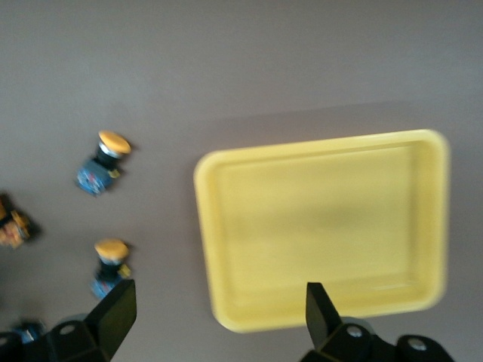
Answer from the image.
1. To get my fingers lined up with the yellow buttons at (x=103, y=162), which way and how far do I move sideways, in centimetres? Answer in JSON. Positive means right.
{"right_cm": -16.7}
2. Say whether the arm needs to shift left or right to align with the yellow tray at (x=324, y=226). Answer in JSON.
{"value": "right"}
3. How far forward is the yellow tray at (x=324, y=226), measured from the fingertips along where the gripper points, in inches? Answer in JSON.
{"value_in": 10.2}
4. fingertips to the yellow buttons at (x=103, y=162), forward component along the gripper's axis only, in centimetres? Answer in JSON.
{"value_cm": 21.8}
